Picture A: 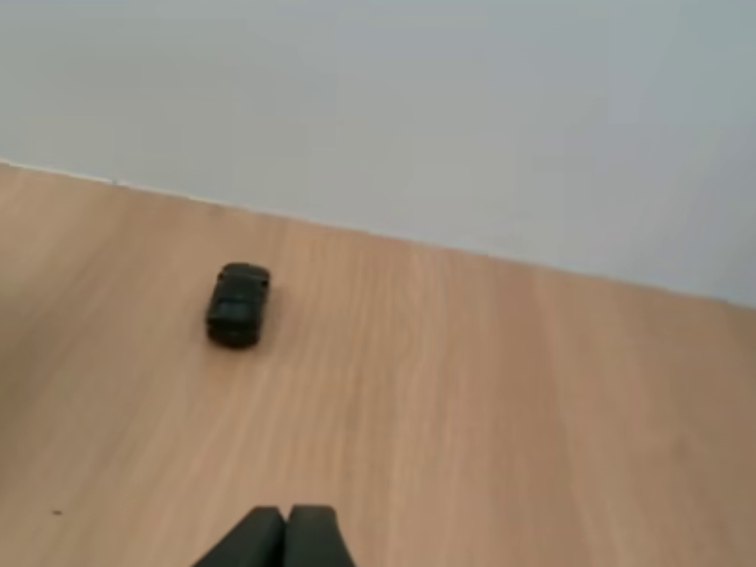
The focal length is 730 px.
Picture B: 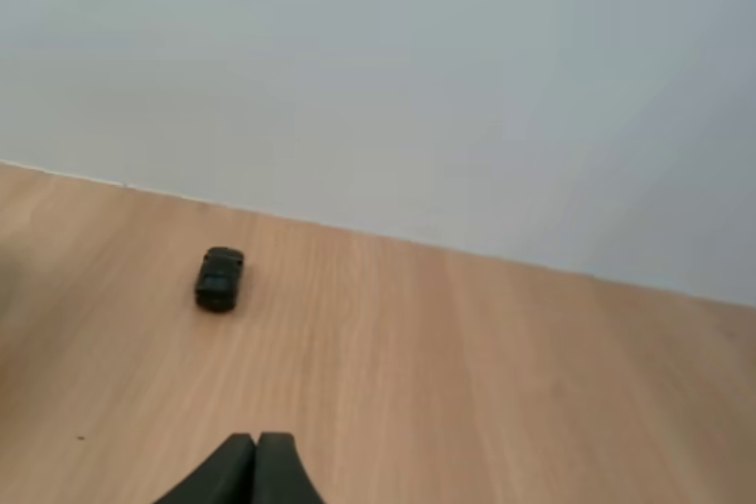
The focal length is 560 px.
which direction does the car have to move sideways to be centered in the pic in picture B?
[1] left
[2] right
2
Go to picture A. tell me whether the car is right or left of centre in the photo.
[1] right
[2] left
2
